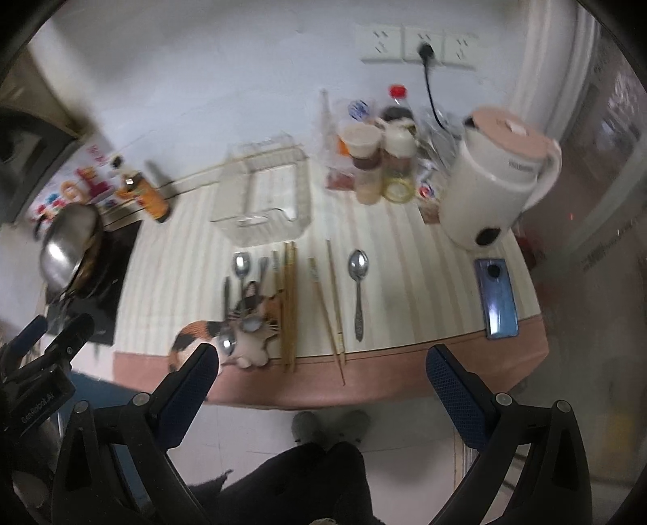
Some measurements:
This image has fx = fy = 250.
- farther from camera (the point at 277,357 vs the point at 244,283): The point at 244,283
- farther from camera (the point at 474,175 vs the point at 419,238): The point at 419,238
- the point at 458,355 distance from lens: 13.9 inches
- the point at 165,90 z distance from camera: 13.5 inches
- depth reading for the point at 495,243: 15.2 inches
